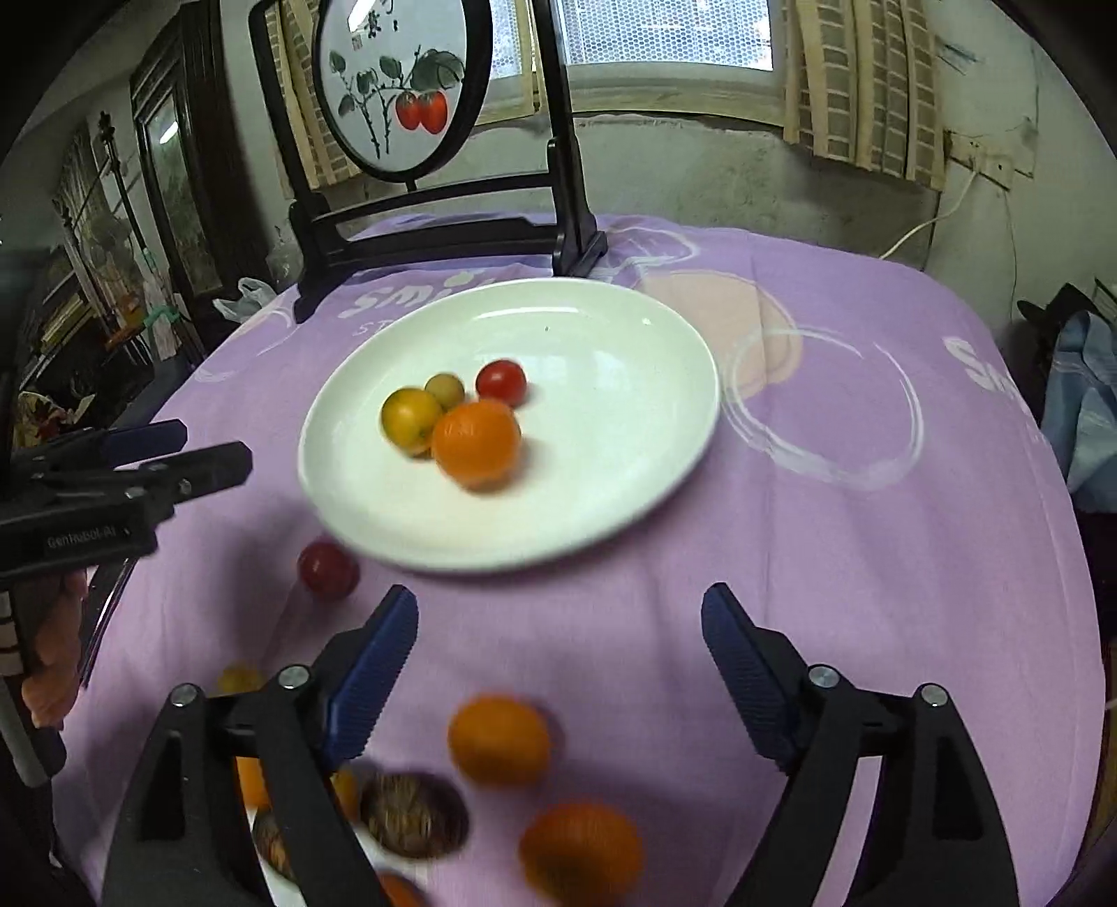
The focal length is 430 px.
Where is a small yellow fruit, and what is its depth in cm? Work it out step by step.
Location: (409, 414)
Opposite edges: (397, 447), (421, 389)
Apparent span = sqrt((421 - 397)^2 + (447 - 389)^2) = 63 px
True span ≈ 3.5 cm
Distance from the camera = focal length * true span / apparent span = 430 * 3.5 / 63 = 23.9 cm
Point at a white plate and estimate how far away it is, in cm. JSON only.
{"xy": [618, 414], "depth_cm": 25.0}
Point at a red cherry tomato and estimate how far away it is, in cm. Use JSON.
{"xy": [327, 568], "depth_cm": 18.4}
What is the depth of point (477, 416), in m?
0.200
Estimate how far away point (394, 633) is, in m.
0.095
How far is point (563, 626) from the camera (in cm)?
17.9
